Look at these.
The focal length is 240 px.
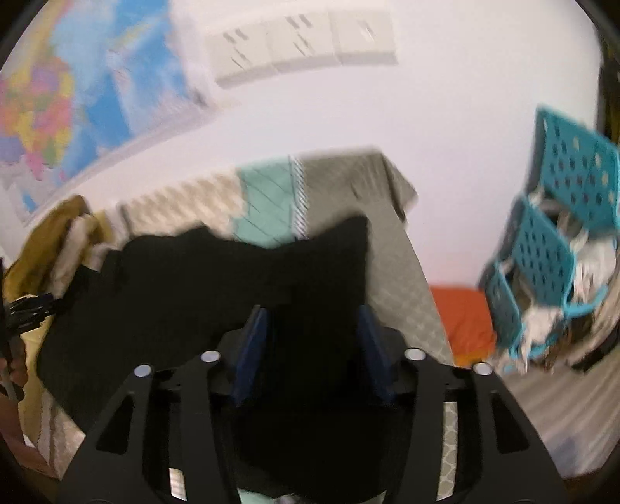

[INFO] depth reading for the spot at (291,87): 11 in
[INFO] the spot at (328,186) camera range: 14 in
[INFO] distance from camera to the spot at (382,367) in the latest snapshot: 3 in
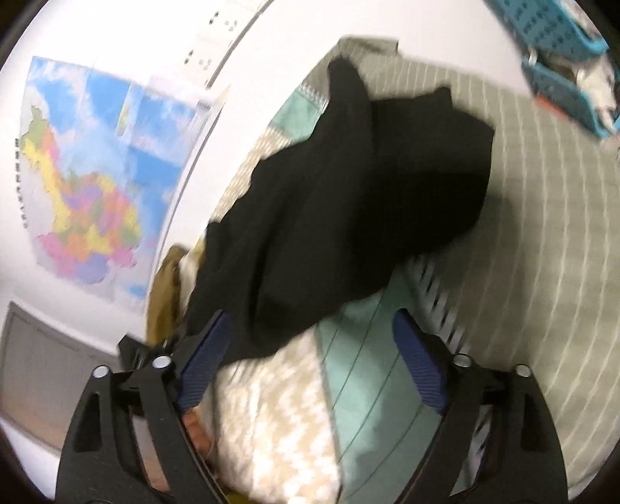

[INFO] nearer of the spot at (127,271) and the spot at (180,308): the spot at (180,308)
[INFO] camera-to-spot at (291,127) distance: 15 in
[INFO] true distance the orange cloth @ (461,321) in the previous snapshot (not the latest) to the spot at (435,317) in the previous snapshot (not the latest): 19 in
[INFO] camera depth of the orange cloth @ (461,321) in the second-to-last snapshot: 20 in
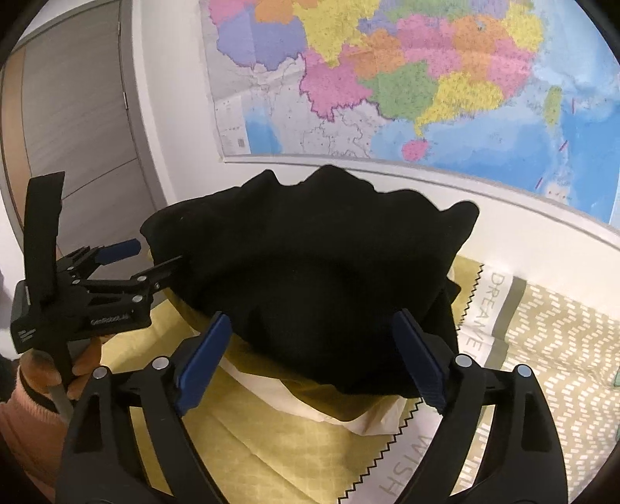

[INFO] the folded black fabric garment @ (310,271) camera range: 6 in
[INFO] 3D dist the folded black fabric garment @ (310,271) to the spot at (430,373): 4 in
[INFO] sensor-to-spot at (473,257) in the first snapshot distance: 20 in
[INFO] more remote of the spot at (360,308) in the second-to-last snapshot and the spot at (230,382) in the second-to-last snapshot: the spot at (230,382) in the second-to-last snapshot
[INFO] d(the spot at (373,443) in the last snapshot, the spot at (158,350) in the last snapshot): 12 in
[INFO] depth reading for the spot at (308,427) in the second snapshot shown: 6 in
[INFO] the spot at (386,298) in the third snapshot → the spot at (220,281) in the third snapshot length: 5 in
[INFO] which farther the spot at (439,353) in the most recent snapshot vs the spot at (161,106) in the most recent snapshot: the spot at (161,106) in the most recent snapshot
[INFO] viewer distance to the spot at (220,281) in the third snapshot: 7 in
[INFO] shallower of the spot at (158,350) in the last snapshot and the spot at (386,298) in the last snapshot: the spot at (386,298) in the last snapshot
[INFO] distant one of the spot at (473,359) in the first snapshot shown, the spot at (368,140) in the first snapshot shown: the spot at (473,359) in the first snapshot shown
